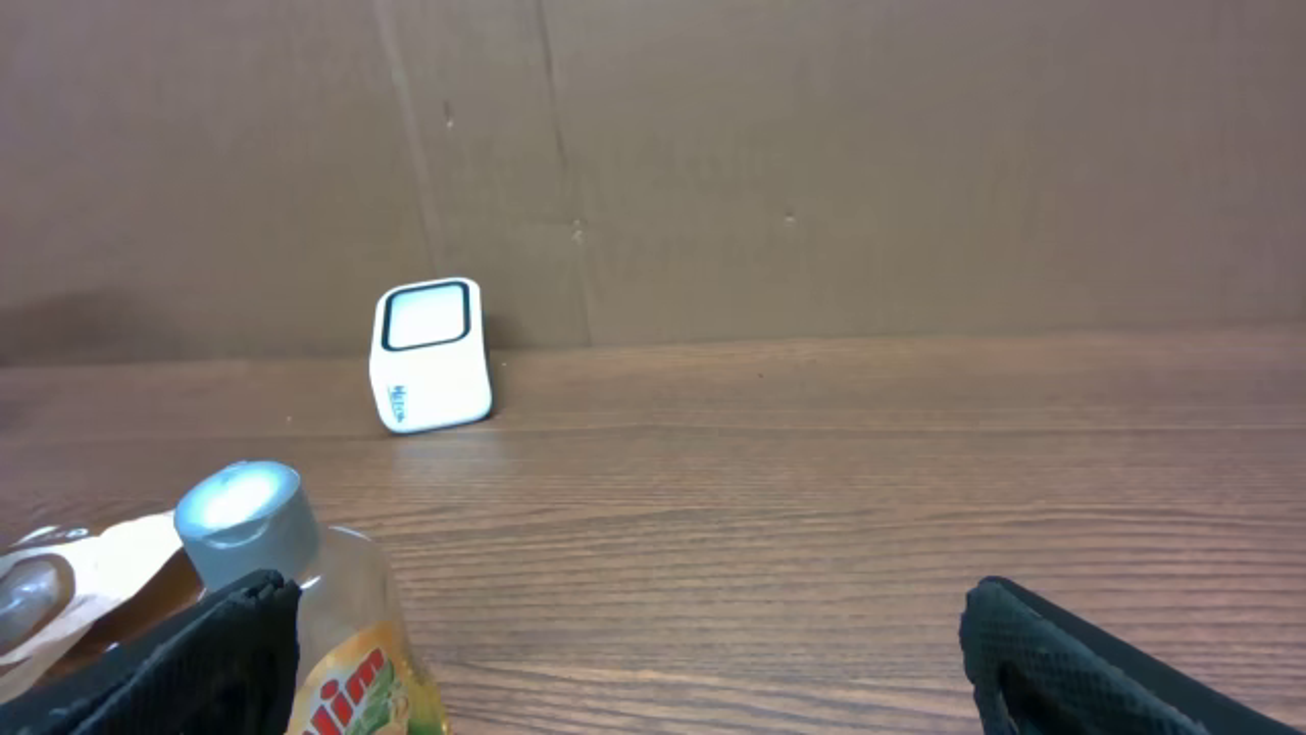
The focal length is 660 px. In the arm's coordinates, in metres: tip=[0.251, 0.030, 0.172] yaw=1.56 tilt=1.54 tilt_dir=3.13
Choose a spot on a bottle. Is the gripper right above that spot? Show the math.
Bottle: pixel (247, 523)
Going straight down, the gripper lands: below the image
Offset right in the image: about -0.108 m
Offset up in the image: about 0.066 m
Image right, in the arm's axes = (cos(yaw), sin(yaw)) = (cos(1.56), sin(1.56)) = (0.011, 1.000)
Image up, in the arm's axes = (-sin(yaw), cos(yaw)) = (-1.000, 0.011)
Move = offset right * image right + offset up * image up = -0.108 * (0.011, 1.000) + 0.066 * (-1.000, 0.011) = (-0.067, -0.107) m
Goal = tip + move = (0.251, 0.030) + (-0.067, -0.107) = (0.184, -0.077) m
Length of the move = sqrt((-0.067)^2 + (-0.107)^2) = 0.126 m
Lined up (within 0.02 m)? 0.126 >= 0.02, so no
